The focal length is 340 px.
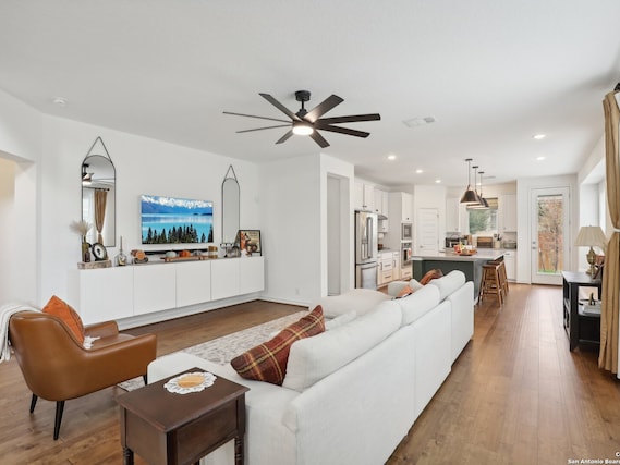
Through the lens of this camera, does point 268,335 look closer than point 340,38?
No

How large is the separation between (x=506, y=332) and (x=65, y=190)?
5.85 m

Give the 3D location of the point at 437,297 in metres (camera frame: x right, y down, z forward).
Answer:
(1.08, 0.55, 2.85)

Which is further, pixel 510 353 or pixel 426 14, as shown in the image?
pixel 510 353

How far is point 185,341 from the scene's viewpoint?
162 inches

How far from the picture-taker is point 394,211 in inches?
352

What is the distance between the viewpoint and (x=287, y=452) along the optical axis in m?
1.24

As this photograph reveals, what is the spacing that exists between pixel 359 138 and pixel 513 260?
20.2 ft

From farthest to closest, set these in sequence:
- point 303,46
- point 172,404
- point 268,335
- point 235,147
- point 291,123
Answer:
point 235,147 → point 268,335 → point 291,123 → point 303,46 → point 172,404

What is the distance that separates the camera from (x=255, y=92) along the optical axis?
334 centimetres

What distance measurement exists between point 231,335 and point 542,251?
772 centimetres

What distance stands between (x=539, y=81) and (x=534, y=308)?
4.12 meters

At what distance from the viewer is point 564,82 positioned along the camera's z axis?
3.11 m

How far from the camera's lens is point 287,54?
268 centimetres

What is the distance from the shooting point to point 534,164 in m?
6.73

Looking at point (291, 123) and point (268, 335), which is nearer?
point (291, 123)

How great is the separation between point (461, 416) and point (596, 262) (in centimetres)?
334

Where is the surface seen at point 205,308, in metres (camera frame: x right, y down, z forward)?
(-1.75, 1.28, 5.70)

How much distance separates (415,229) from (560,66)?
6.78m

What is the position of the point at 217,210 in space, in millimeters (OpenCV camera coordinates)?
(-1621, -382, 5955)

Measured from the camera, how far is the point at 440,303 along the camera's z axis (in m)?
3.03

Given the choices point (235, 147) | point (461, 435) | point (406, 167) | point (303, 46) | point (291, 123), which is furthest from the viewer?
point (406, 167)

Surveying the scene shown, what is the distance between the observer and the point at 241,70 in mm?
2923
